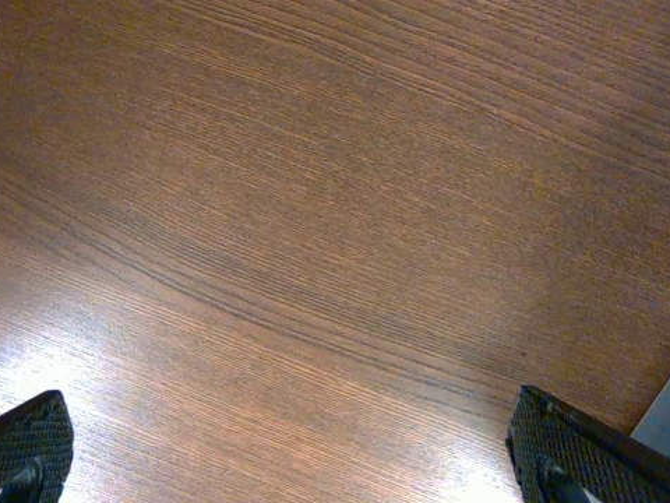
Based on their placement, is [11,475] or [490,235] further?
[490,235]

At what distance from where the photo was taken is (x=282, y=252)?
0.912 feet

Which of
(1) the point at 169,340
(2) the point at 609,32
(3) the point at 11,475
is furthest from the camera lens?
(1) the point at 169,340

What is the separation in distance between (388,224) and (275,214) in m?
0.068

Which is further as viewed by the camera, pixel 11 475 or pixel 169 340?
pixel 169 340

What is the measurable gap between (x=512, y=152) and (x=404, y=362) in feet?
0.456

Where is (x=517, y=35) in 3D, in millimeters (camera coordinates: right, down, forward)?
(97, -116, 251)

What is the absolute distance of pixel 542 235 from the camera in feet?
0.887

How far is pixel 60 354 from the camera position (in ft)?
0.976

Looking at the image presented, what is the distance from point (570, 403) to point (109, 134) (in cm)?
32.8

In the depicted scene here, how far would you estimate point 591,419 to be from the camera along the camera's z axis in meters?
0.081

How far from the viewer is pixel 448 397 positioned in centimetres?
29.1

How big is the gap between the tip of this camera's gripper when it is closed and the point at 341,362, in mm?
199

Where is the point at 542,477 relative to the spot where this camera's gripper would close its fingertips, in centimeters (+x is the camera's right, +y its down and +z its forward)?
(4.8, 0.8, -0.7)

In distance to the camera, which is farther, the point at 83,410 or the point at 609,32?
the point at 83,410

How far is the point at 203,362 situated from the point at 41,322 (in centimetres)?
11.7

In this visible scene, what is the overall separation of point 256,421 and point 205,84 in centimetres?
21.7

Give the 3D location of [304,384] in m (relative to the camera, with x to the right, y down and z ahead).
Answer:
(-0.020, 0.087, 0.294)

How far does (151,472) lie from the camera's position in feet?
1.023

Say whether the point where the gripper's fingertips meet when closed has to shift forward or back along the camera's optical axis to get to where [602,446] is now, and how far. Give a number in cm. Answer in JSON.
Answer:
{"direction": "back", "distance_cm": 2.2}

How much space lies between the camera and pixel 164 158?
0.886 feet

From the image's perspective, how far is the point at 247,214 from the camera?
0.275 m

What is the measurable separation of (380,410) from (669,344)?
173 mm

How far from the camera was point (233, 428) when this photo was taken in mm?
302

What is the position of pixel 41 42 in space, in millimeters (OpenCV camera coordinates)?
(-179, -127, 260)

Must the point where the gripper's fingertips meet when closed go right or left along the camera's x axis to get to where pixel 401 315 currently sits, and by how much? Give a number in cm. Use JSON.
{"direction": "right", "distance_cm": 4.9}

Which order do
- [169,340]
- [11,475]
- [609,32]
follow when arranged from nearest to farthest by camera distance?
1. [11,475]
2. [609,32]
3. [169,340]
